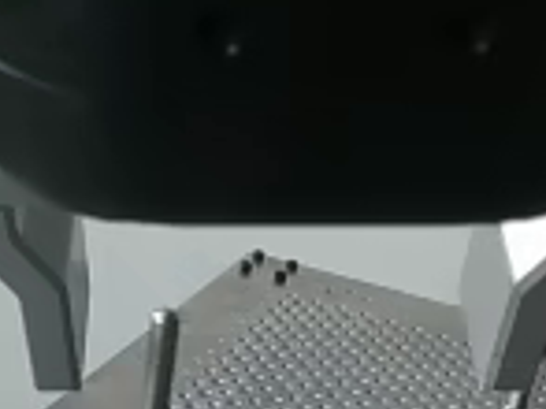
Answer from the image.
For the log: distance between the point at 187,336 and the point at 221,395?
A) 160 millimetres
B) 85 millimetres
C) 568 millimetres
D) 301 millimetres
-> B
Is the gap between the camera and the point at 221,395 smaller than 500 millimetres?
A) No
B) Yes
-> A
Which sits closer to the camera, the point at 206,243 or the point at 224,351, in this frame?
A) the point at 206,243
B) the point at 224,351
-> B
Is the point at 131,395 or the point at 154,277 the nearer one?
A) the point at 154,277
B) the point at 131,395
-> B
What's the camera's distance to the point at 191,306?
A) 831 millimetres
B) 411 millimetres
C) 584 millimetres
D) 1181 millimetres
-> A
